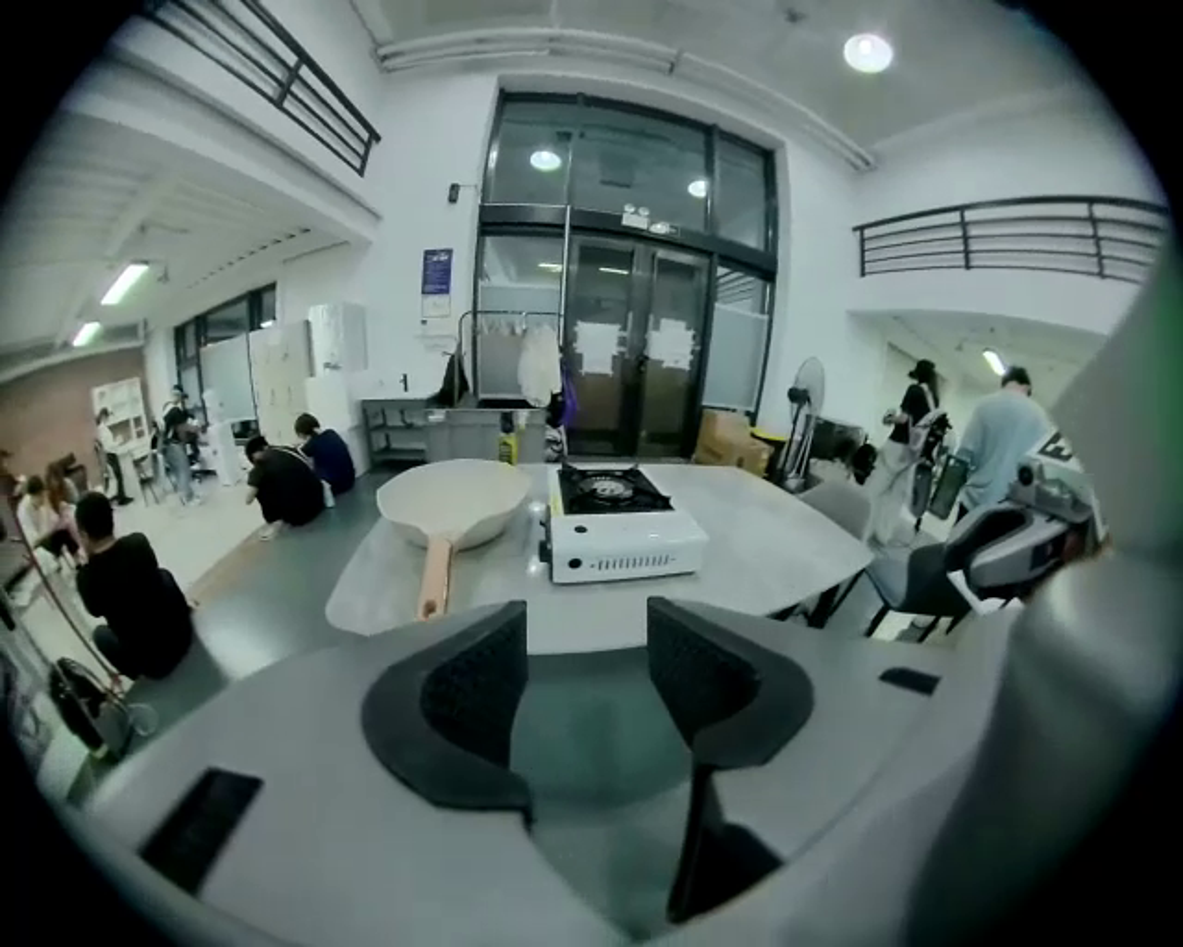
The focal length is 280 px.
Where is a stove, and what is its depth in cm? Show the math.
Pixel: (614, 524)
Edges: (547, 522), (702, 530)
Size in pixels = √((702 - 547)² + (530 - 522)²) = 155 px
Actual size ≈ 26.4 cm
Distance from the camera = focal length × actual size / size in pixels = 280 × 26.4 / 155 = 47.7 cm
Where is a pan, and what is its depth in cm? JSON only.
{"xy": [450, 504], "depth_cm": 60.7}
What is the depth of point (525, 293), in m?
2.68
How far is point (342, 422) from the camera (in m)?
2.12
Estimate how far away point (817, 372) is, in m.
2.51
